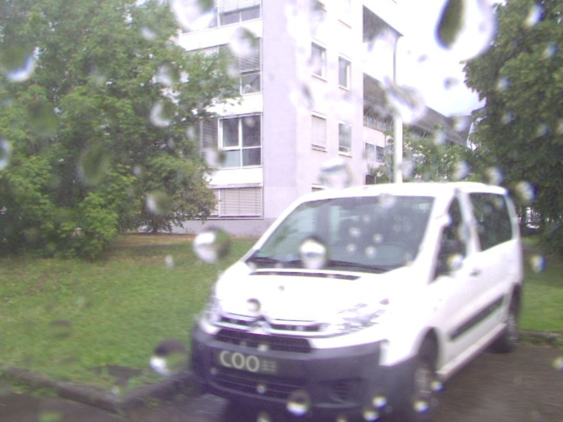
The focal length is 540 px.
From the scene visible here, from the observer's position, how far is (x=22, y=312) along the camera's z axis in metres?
7.58

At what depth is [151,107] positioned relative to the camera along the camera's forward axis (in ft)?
43.4

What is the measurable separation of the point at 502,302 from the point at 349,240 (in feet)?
5.52

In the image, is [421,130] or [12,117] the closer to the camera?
[12,117]

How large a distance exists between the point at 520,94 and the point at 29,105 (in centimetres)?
1203

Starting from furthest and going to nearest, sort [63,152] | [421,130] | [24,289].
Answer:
[421,130]
[63,152]
[24,289]

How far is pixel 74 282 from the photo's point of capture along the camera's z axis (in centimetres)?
924

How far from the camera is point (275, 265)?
176 inches

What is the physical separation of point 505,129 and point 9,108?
16928mm

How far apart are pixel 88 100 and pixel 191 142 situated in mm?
2725

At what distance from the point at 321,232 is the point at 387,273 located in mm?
2013

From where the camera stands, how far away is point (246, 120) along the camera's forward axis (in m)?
26.4

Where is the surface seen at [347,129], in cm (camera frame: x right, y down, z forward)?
(322, -384, 2692)

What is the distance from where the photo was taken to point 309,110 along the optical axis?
77.4ft

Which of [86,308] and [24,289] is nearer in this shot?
[86,308]

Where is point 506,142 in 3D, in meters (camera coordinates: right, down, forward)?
(8.67, -2.52, 21.57)

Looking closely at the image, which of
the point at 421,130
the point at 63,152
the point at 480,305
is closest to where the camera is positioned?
the point at 480,305

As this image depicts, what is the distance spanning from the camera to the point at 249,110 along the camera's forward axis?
2355cm

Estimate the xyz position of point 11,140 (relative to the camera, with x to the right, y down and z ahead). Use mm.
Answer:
(-4371, -1104, 8616)

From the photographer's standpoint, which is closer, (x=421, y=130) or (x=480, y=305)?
(x=480, y=305)

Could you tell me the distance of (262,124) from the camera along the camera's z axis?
921 inches

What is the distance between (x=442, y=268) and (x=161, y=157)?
8.20 m

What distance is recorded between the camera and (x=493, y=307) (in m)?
5.37
